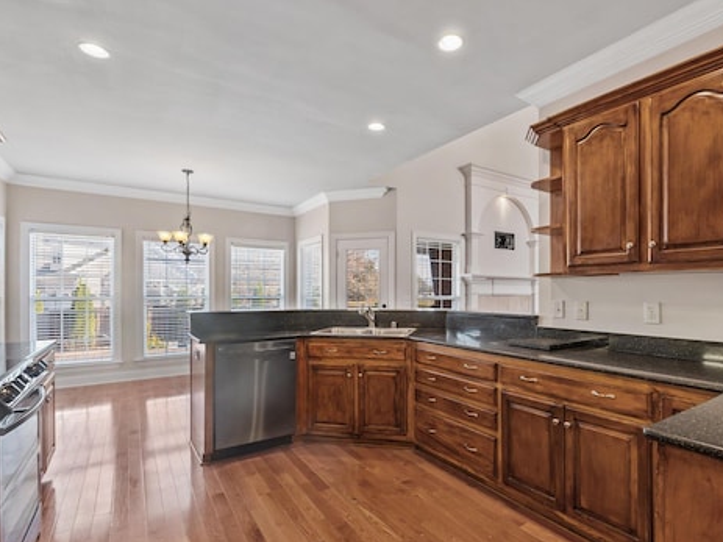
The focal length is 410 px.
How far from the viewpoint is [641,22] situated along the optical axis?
2149mm

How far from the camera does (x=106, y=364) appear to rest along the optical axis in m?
5.83

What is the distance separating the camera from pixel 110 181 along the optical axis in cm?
582

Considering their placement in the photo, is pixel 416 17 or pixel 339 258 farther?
pixel 339 258

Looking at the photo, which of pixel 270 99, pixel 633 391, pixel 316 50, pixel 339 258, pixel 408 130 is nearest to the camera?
pixel 633 391

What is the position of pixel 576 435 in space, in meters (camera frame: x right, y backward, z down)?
(1.08, -1.95, 0.82)

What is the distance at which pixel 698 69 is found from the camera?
1.83m

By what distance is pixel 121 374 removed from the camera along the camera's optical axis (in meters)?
5.90

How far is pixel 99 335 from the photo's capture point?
19.3 ft

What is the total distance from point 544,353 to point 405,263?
12.1 feet

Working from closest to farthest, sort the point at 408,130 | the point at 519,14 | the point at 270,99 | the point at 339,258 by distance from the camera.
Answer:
the point at 519,14, the point at 270,99, the point at 408,130, the point at 339,258

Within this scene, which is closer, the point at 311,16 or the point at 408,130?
the point at 311,16

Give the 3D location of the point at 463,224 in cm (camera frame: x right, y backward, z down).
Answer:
(159, -628, -72)

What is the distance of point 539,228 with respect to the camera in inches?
102

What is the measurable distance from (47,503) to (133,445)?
0.92m

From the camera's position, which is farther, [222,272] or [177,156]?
[222,272]

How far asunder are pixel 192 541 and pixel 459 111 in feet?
10.9

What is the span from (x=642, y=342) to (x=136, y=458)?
360 cm

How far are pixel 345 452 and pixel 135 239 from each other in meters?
4.61

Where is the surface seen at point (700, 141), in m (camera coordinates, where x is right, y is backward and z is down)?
(1.59, -1.82, -0.61)

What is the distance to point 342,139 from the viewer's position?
13.3 ft

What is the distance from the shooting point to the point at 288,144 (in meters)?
4.18

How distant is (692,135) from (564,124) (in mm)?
729
